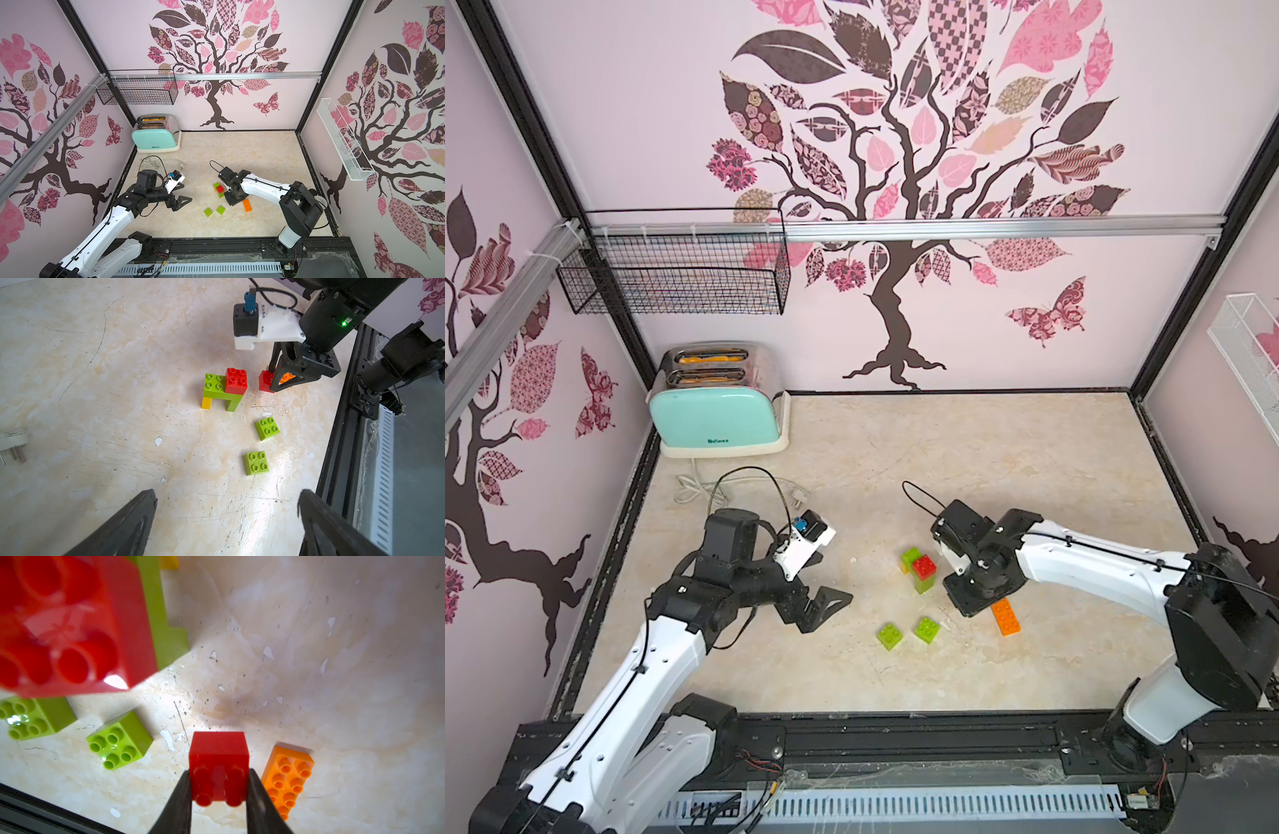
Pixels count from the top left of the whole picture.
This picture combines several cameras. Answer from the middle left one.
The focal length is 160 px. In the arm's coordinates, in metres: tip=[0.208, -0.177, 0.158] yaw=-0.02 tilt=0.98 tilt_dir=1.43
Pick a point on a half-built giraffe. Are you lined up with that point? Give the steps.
Half-built giraffe: at (223, 391)
Spot straight below the gripper: (205, 500)
Offset right in the image ~ 0.017 m
Offset up in the image ~ 0.143 m
Image right, in the arm's axes = (cos(yaw), sin(yaw)) = (cos(-0.02), sin(-0.02)) = (1.000, -0.020)
Image up, in the arm's axes = (-sin(yaw), cos(yaw)) = (0.020, 1.000)
Move = offset right * image right + offset up * image up = 0.017 * (1.000, -0.020) + 0.143 * (0.020, 1.000) = (0.020, 0.143) m
Goal = tip + move = (0.208, -0.177) + (0.020, 0.143) = (0.228, -0.034) m
Length of the move = sqrt(0.020**2 + 0.143**2) = 0.144 m
Lined up (within 0.02 m)? 0.144 >= 0.02, so no
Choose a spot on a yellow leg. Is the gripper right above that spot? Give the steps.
Yellow leg: at (206, 402)
Spot straight below the gripper: (205, 500)
Offset right in the image ~ -0.008 m
Offset up in the image ~ 0.143 m
Image right, in the arm's axes = (cos(yaw), sin(yaw)) = (cos(-0.02), sin(-0.02)) = (1.000, -0.020)
Image up, in the arm's axes = (-sin(yaw), cos(yaw)) = (0.020, 1.000)
Move = offset right * image right + offset up * image up = -0.008 * (1.000, -0.020) + 0.143 * (0.020, 1.000) = (-0.005, 0.143) m
Goal = tip + move = (0.208, -0.177) + (-0.005, 0.143) = (0.203, -0.034) m
Length of the move = sqrt((-0.005)**2 + 0.143**2) = 0.143 m
Lined up (within 0.02 m)? 0.143 >= 0.02, so no
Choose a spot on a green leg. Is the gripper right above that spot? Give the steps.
Green leg: at (232, 405)
Spot straight below the gripper: (205, 500)
Offset right in the image ~ 0.039 m
Offset up in the image ~ 0.142 m
Image right, in the arm's axes = (cos(yaw), sin(yaw)) = (cos(-0.02), sin(-0.02)) = (1.000, -0.020)
Image up, in the arm's axes = (-sin(yaw), cos(yaw)) = (0.020, 1.000)
Move = offset right * image right + offset up * image up = 0.039 * (1.000, -0.020) + 0.142 * (0.020, 1.000) = (0.042, 0.141) m
Goal = tip + move = (0.208, -0.177) + (0.042, 0.141) = (0.250, -0.036) m
Length of the move = sqrt(0.042**2 + 0.141**2) = 0.147 m
Lined up (within 0.02 m)? 0.147 >= 0.02, so no
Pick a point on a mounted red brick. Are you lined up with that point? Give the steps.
Mounted red brick: at (236, 380)
Spot straight below the gripper: (205, 500)
Offset right in the image ~ 0.034 m
Offset up in the image ~ 0.153 m
Image right, in the arm's axes = (cos(yaw), sin(yaw)) = (cos(-0.02), sin(-0.02)) = (1.000, -0.020)
Image up, in the arm's axes = (-sin(yaw), cos(yaw)) = (0.020, 1.000)
Move = offset right * image right + offset up * image up = 0.034 * (1.000, -0.020) + 0.153 * (0.020, 1.000) = (0.037, 0.152) m
Goal = tip + move = (0.208, -0.177) + (0.037, 0.152) = (0.245, -0.025) m
Length of the move = sqrt(0.037**2 + 0.152**2) = 0.156 m
Lined up (within 0.02 m)? 0.156 >= 0.02, so no
